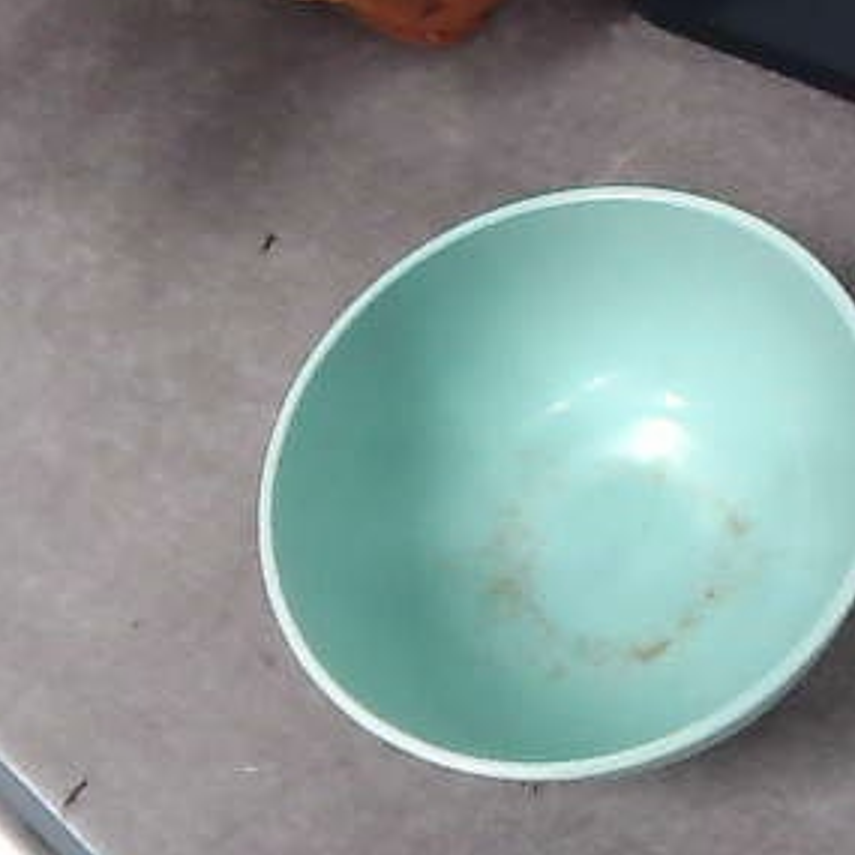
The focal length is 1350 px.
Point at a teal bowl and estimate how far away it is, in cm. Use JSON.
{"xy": [577, 475], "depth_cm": 31.0}
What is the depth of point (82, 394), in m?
0.381
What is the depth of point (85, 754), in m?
0.341
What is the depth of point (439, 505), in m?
0.312
